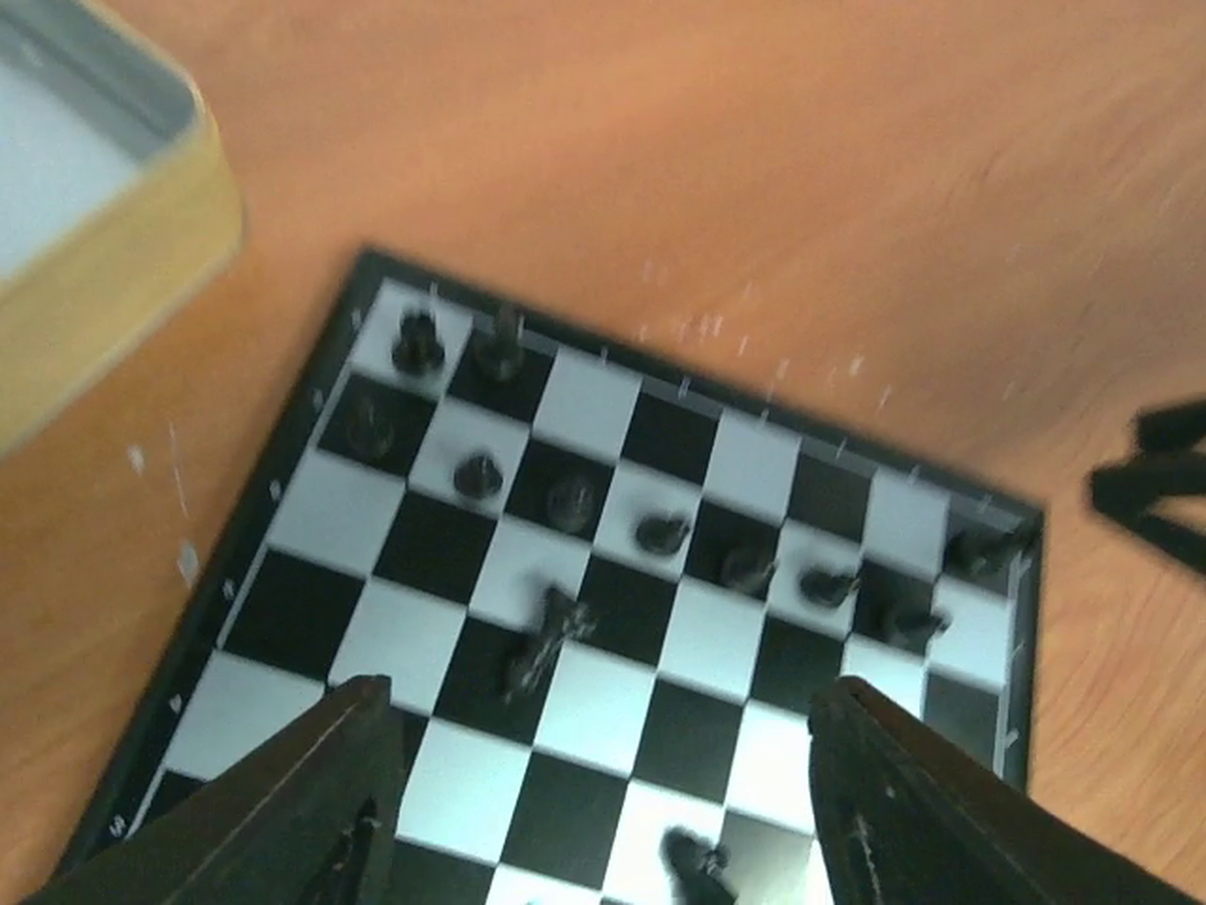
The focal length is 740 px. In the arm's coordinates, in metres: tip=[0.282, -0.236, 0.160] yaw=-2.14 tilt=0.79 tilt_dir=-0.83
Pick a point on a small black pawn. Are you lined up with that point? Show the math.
Small black pawn: at (475, 479)
Where the gripper would land if lowered straight down: (493, 713)
Gap right in the picture ≈ -0.010 m
Gap up in the picture ≈ 0.071 m
Picture right, in the arm's axes = (cos(yaw), sin(yaw)) = (cos(-2.14), sin(-2.14)) = (-0.539, -0.842)
Picture up, in the arm's axes = (-sin(yaw), cos(yaw)) = (0.842, -0.539)
Move = gap right × picture right + gap up × picture up = -0.010 × (-0.539, -0.842) + 0.071 × (0.842, -0.539) = (0.065, -0.030) m
New position = tip + move = (0.282, -0.236) + (0.065, -0.030) = (0.347, -0.266) m
Length of the move = √(0.065² + (-0.030)²) = 0.072 m
Lined up (within 0.02 m)? 0.072 ≥ 0.02, so no
